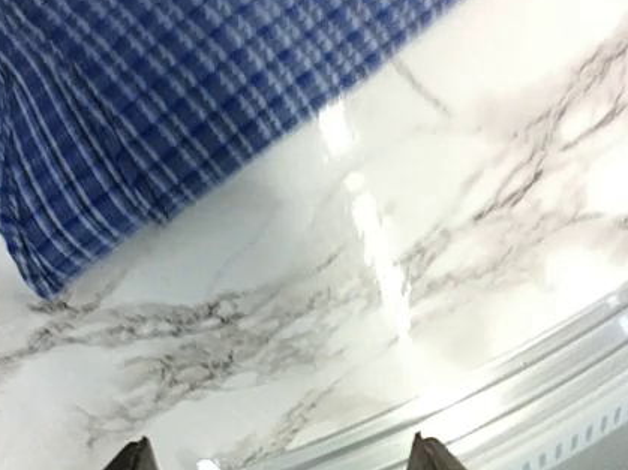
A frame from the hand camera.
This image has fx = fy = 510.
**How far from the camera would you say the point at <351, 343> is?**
18cm

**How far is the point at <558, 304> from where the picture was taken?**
19cm

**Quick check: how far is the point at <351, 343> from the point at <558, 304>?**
9cm

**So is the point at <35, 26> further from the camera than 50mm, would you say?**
Yes

